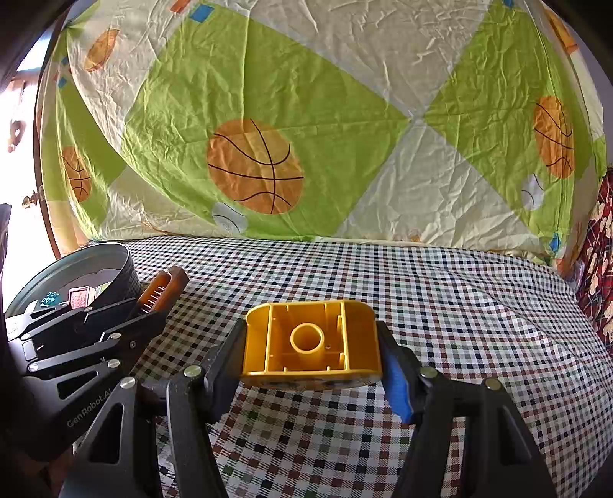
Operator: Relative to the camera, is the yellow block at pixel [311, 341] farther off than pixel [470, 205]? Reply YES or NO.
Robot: NO
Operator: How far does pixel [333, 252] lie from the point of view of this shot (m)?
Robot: 0.366 m
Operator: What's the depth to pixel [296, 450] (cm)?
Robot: 12.0 cm
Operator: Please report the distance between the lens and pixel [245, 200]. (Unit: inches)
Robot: 14.3 in
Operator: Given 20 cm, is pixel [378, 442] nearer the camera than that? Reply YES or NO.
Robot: YES
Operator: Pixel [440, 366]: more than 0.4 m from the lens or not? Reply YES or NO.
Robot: NO
